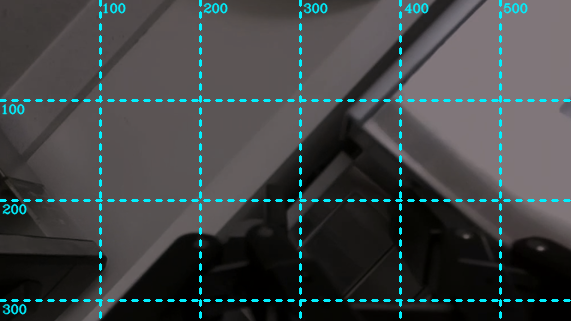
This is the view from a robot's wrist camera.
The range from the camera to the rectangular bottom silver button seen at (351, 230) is 19.0 cm.
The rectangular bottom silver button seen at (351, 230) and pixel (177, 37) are 52.8 cm apart.
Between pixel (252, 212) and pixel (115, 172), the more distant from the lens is pixel (115, 172).
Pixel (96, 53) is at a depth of 63.6 cm.
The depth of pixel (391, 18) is 19.6 cm.
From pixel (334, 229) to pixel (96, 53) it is 58.1 cm.
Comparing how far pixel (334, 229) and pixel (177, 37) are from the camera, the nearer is pixel (334, 229).
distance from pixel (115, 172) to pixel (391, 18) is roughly 51.3 cm
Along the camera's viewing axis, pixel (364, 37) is 19.6 cm out.
